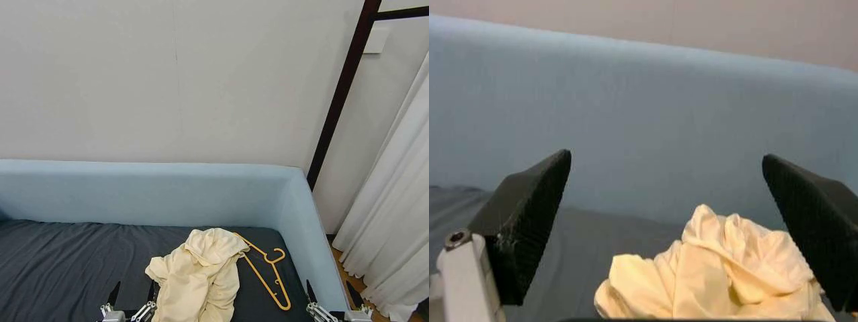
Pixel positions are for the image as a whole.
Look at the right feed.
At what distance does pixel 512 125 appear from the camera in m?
0.707

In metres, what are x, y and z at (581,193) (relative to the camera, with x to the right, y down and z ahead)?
(-0.187, 0.074, 0.737)

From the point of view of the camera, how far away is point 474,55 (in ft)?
2.202

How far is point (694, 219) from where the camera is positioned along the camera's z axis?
0.552m

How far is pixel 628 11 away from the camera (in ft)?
2.496

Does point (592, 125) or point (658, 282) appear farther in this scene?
point (592, 125)

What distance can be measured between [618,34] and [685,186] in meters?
0.416

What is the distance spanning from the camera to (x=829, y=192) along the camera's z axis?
8.9 cm

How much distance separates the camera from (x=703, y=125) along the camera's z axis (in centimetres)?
68.1

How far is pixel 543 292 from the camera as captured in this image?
0.440 m

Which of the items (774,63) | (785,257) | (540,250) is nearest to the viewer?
(540,250)

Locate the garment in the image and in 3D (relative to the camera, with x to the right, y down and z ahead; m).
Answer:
(716, 277), at (0.117, 0.140, 0.391)

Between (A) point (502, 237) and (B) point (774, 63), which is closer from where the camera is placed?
(A) point (502, 237)

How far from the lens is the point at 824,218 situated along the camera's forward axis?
0.086 meters

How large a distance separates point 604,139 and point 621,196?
0.139m

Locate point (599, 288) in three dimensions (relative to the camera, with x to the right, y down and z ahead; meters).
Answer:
(-0.072, 0.158, 0.404)

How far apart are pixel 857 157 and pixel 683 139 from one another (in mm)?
490

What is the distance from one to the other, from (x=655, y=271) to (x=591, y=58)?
1.506ft
